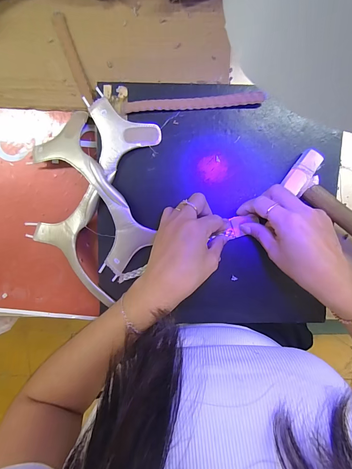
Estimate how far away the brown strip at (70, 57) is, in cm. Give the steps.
Endpoints: (55, 12), (91, 103)
Real size ≈ 12.4 cm
Size in the image = √((91 - 55)² + (103 - 12)²) = 98 px
Focal length ≈ 270 px
Distance from the camera = focal length × real size / size in the image = 270 × 12.4 / 98 = 34.2 cm
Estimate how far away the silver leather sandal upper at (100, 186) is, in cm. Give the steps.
Endpoints: (98, 88), (100, 301)
Real size ≈ 27.9 cm
Size in the image = √((100 - 98)² + (301 - 88)²) = 213 px
Distance from the camera = focal length × real size / size in the image = 270 × 27.9 / 213 = 35.4 cm
